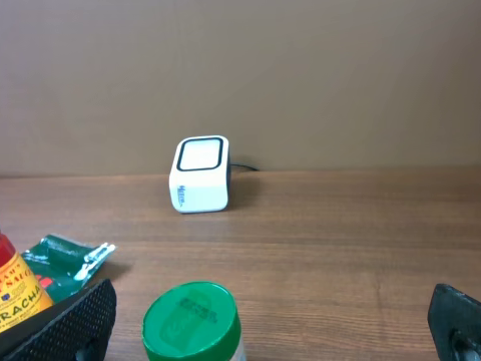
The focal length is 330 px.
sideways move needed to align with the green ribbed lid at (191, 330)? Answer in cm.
Left 5 centimetres.

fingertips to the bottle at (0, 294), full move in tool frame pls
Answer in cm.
Left 20 centimetres / down 11 centimetres / forward 11 centimetres.

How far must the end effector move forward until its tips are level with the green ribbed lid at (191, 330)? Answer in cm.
About 8 centimetres.

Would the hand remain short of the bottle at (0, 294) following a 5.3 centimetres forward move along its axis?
Yes.

